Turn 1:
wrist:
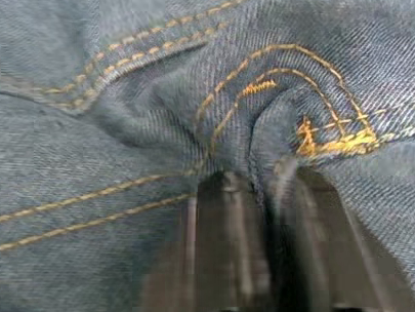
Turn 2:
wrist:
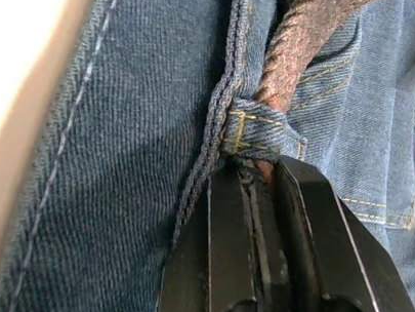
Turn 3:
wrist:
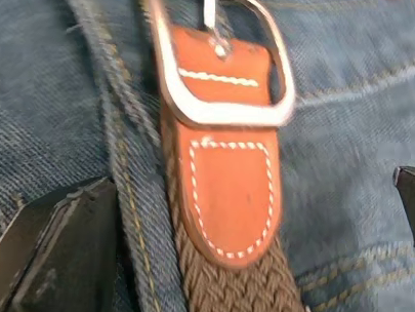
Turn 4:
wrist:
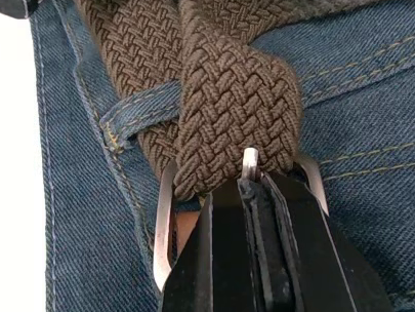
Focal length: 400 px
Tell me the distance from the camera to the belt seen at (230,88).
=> 9.6 cm.
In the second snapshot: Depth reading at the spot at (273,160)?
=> 9.0 cm.
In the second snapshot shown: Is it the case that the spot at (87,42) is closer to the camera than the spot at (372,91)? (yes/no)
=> Yes.
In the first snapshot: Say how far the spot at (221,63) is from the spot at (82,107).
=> 3.7 cm.
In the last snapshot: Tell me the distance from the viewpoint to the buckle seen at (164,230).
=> 9.2 cm.
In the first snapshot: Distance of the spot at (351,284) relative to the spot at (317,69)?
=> 5.4 cm.
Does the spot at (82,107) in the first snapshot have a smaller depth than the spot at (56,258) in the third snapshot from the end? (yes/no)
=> No.
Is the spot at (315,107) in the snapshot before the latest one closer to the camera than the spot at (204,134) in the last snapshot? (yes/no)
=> No.
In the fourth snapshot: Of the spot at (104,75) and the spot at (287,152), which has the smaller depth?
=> The spot at (287,152).
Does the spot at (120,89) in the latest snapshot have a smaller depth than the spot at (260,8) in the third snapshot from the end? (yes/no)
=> No.
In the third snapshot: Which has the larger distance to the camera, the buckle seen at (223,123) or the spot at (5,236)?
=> The buckle seen at (223,123).
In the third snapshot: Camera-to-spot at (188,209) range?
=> 8.8 cm.
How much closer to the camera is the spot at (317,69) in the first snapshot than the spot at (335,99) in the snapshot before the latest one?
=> 2.8 cm.
